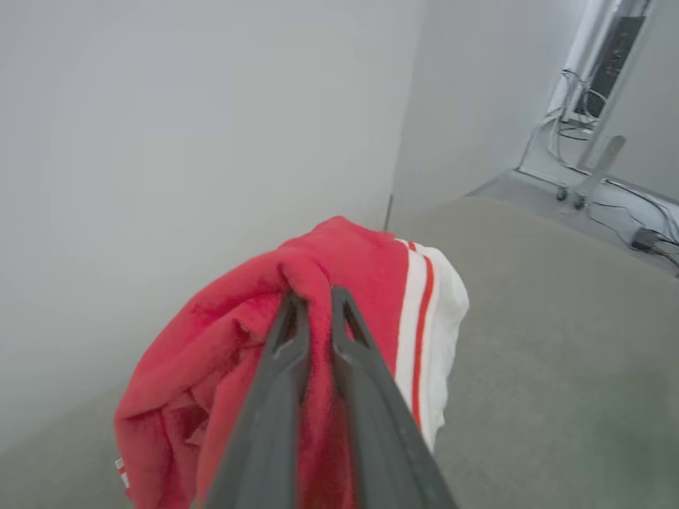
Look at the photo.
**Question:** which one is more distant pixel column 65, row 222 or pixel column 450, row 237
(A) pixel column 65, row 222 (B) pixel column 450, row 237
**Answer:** B

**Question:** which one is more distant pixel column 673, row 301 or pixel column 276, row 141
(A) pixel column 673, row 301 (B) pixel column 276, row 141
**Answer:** A

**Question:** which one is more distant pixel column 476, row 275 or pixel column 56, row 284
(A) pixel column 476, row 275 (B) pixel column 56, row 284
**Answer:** A

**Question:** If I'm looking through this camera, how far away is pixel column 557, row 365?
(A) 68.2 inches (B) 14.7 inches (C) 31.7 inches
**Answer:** B

